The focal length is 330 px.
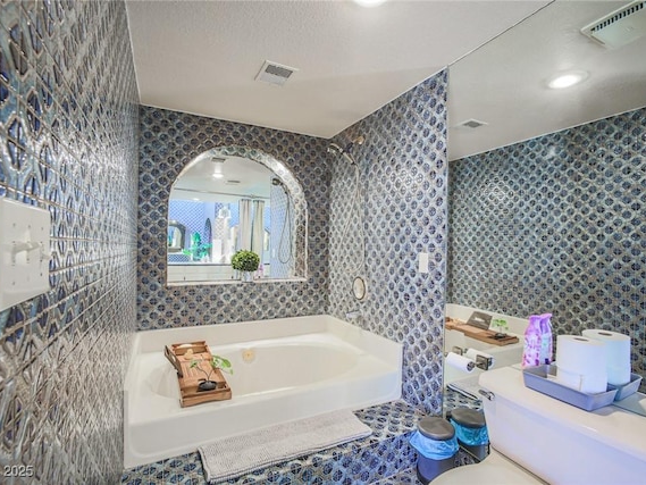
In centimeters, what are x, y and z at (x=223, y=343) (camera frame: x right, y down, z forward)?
(-85, 87, 286)

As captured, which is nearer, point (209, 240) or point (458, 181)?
point (458, 181)

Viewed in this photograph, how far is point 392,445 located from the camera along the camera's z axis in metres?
1.81

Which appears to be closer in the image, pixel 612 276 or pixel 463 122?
pixel 612 276

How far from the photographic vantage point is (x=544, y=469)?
1246mm

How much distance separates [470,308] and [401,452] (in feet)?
2.95

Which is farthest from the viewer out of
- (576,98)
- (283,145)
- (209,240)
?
(209,240)

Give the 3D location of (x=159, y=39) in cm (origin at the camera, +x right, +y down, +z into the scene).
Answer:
(-86, -108, 177)

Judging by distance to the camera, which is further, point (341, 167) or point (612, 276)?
point (341, 167)

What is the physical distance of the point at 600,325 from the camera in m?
1.26

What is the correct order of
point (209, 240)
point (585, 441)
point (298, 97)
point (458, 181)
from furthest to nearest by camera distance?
1. point (209, 240)
2. point (298, 97)
3. point (458, 181)
4. point (585, 441)

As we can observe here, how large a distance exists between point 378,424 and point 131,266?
178 centimetres

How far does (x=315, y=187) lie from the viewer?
326cm

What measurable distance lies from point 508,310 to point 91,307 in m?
1.78

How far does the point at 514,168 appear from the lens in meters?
1.68

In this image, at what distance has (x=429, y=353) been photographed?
207 cm

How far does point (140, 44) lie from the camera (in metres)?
1.81

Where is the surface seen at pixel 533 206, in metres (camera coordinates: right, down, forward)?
(1.03, -0.18, 1.57)

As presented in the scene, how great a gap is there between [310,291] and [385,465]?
66.7 inches

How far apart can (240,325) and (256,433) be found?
123cm

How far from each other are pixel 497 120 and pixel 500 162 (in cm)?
27

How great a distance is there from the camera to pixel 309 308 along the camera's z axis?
324cm

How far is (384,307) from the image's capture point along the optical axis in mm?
2496
